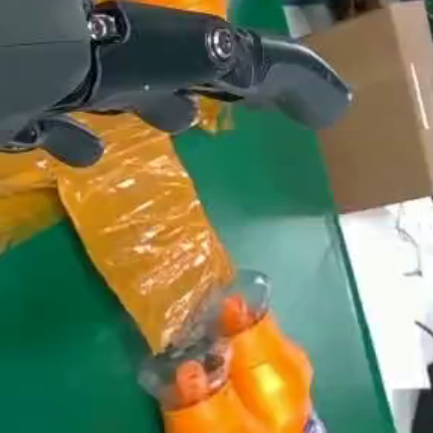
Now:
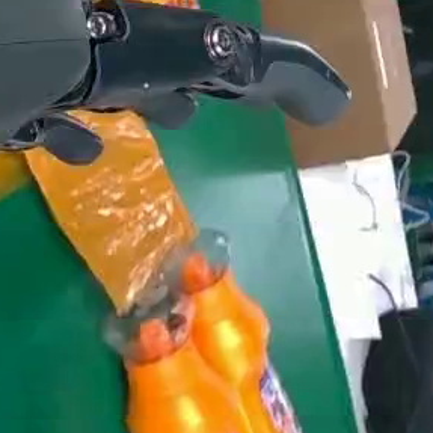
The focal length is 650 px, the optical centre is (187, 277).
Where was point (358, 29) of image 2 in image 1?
[394, 69]
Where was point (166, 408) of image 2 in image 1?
out of view
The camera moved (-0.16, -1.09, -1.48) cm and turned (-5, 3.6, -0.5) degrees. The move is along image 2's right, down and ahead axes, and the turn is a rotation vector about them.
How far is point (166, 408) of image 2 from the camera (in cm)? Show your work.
Same point in image 1: out of view, so can't triangulate
Depth by eye ≈ 39.5 cm
